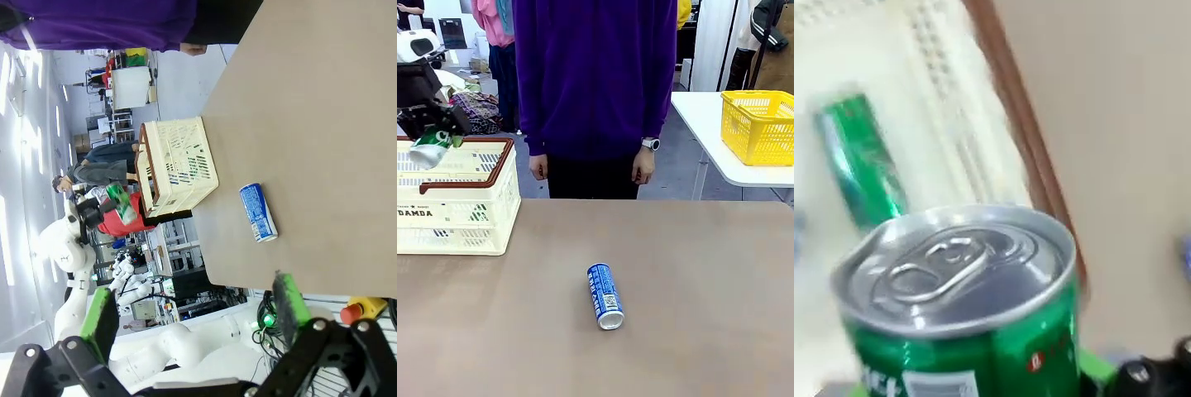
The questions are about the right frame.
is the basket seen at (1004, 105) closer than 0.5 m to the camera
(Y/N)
Y
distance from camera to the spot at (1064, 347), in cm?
~10.9 cm
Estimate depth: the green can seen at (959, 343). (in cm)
~9.3 cm
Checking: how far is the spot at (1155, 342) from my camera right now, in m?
~0.498 m
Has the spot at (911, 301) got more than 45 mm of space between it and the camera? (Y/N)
Y
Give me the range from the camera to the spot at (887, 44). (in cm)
~40.5 cm
